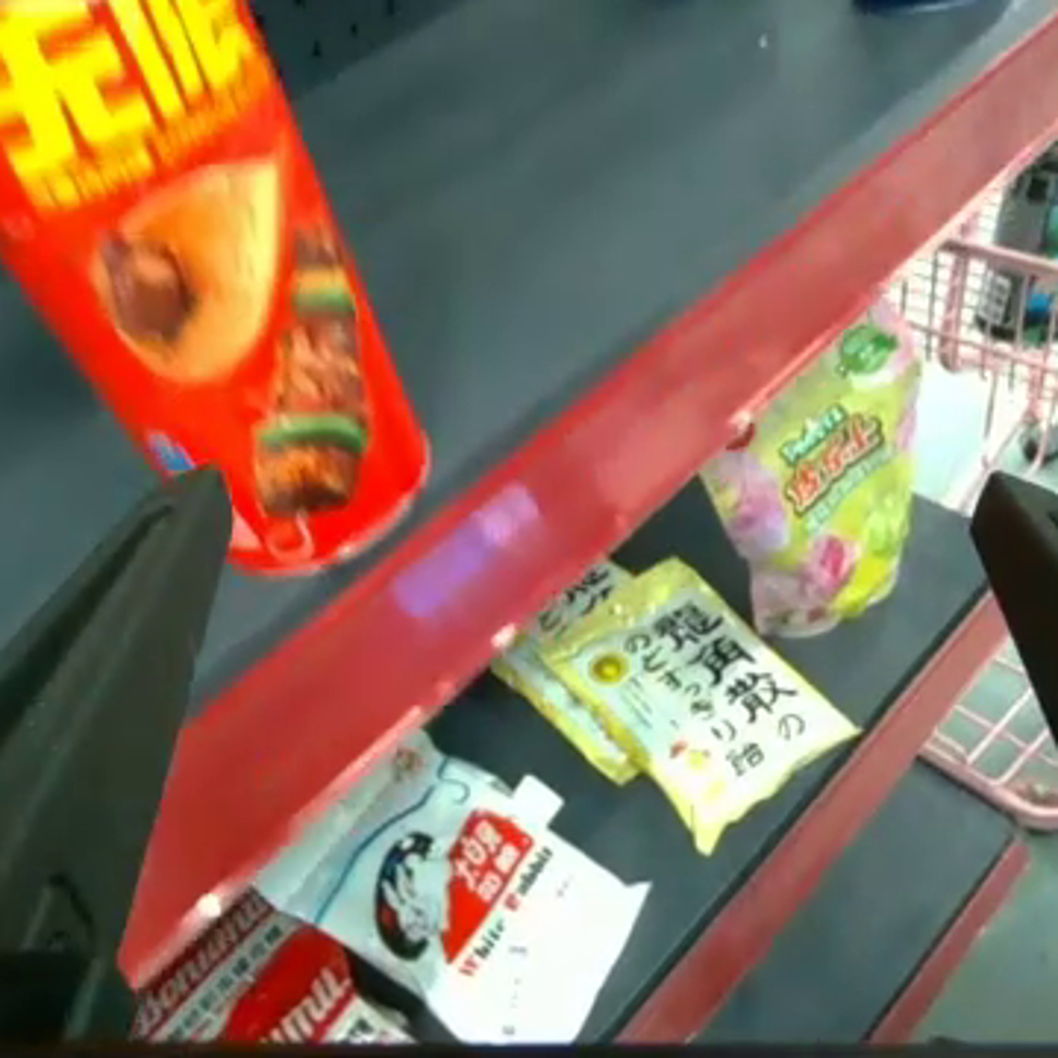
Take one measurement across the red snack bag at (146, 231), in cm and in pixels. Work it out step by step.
Real size ≈ 6.4 cm
Edges: (41, 309), (292, 125)
Apparent size = √((292 - 41)² + (309 - 125)²) = 311 px
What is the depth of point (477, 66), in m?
0.463
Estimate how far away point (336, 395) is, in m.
0.221
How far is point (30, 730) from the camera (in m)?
0.087
